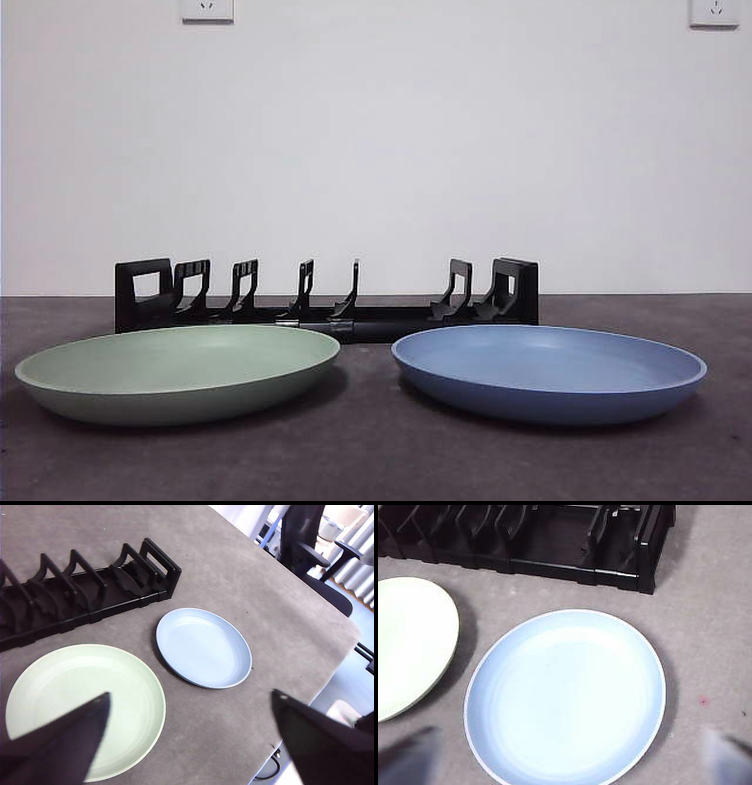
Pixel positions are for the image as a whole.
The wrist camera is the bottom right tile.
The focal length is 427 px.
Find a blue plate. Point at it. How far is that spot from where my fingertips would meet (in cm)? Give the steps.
Where the fingertips would meet: pixel (580, 737), depth ≈ 13.4 cm
Blue plate: pixel (565, 701), depth ≈ 44.2 cm
Ahead = object depth - fingertip depth = 44.2 - 13.4 = 30.8 cm
Right of the fingertips ≈ -1.6 cm
Down from the fingertips ≈ 2.3 cm
Straight-line distance = √(ahead² + right² + down²) = √(30.8² + (-1.6)² + 2.3²) = 30.9 cm
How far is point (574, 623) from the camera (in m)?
0.47
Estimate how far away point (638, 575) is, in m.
0.47
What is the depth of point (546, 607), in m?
0.51
